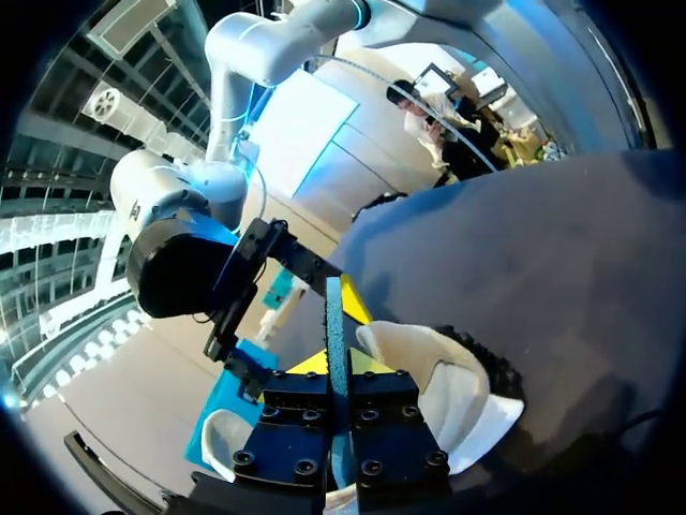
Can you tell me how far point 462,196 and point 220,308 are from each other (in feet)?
1.249

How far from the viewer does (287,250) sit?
0.156 metres

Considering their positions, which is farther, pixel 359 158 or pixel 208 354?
pixel 359 158

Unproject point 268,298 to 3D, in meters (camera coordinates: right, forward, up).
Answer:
(-0.662, 1.971, -0.328)

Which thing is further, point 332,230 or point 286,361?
point 332,230

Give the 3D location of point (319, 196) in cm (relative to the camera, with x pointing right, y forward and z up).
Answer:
(-21.0, 215.6, 64.4)

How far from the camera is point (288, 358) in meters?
0.607

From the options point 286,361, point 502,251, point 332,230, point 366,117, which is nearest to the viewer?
point 502,251

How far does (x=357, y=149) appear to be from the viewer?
1.938m

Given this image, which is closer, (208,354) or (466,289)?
(208,354)

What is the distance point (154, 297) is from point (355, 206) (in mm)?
2172

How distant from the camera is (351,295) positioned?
5.67 inches

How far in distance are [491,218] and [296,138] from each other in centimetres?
179.9

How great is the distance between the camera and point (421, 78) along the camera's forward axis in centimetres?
159.9

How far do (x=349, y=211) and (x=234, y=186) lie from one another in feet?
6.471

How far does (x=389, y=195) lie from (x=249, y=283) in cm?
174.1

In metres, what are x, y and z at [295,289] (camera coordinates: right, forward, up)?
(-0.413, 1.997, -0.237)

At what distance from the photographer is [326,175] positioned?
6.766 ft

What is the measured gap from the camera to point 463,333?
0.191 meters

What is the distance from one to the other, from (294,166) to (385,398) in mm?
1990

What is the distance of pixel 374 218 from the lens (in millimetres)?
745

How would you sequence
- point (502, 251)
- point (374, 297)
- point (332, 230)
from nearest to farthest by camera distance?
1. point (502, 251)
2. point (374, 297)
3. point (332, 230)

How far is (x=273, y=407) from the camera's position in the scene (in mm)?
68
